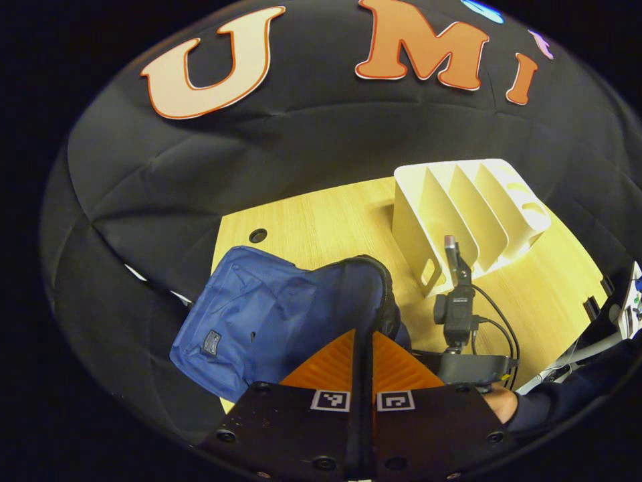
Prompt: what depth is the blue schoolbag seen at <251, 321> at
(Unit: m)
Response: 0.324 metres.

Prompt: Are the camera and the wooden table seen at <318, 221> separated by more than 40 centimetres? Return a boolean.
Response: True

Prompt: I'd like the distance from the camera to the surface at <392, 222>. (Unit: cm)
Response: 54.8 centimetres.

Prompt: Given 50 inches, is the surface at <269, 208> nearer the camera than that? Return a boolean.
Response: True

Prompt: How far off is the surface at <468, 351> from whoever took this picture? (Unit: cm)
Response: 29.9 centimetres.

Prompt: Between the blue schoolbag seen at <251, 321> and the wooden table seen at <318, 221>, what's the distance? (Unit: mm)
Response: 361 millimetres.

